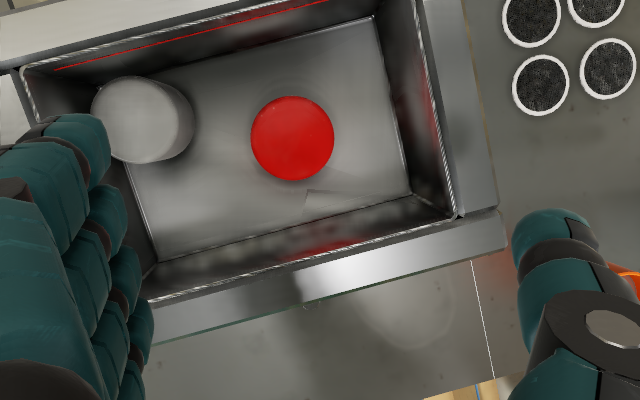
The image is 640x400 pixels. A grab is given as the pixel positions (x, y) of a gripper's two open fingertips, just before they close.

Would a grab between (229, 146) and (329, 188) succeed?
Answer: No

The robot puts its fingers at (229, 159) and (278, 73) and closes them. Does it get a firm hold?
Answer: No

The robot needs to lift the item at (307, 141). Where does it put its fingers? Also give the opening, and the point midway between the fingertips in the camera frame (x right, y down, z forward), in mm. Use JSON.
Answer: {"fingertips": [[239, 143], [343, 132]], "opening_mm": 85, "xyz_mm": [-23, -51, 342]}

